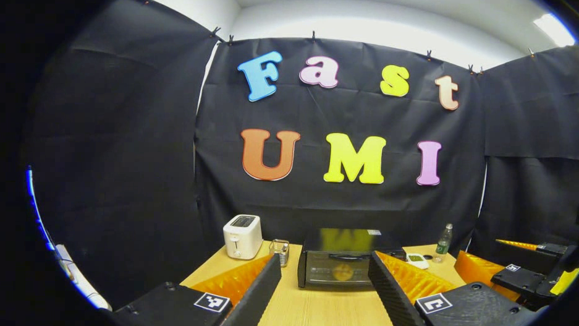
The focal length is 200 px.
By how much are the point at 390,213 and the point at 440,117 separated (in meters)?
0.70

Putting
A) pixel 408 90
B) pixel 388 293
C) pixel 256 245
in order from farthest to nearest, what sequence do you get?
pixel 408 90, pixel 256 245, pixel 388 293

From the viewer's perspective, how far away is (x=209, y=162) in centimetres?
99.1

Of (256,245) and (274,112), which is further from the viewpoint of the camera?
(274,112)

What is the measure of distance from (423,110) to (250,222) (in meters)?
1.11

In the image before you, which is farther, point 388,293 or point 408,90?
point 408,90

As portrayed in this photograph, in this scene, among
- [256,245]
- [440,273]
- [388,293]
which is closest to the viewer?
[388,293]

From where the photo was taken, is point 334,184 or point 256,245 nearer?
point 256,245

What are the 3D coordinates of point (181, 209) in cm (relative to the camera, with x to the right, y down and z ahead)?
(-57.0, 25.4, 89.0)

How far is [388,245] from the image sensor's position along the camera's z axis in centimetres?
50.3

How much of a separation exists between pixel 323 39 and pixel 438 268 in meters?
1.50

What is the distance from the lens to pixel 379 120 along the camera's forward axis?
0.97m

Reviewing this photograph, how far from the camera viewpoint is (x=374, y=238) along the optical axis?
561 mm

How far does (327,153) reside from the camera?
3.369 feet

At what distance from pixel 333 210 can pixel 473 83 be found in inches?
52.39

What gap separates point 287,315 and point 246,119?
1.00 metres

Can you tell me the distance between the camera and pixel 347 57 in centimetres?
99.0

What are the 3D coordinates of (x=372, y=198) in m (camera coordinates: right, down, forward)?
(0.432, 0.210, 0.949)

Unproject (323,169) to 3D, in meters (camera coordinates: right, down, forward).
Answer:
(0.176, 0.040, 1.018)

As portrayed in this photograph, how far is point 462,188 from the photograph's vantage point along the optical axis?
0.77 meters

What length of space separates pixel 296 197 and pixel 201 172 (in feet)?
1.77

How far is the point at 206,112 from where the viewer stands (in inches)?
39.26

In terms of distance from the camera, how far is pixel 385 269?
0.10 meters
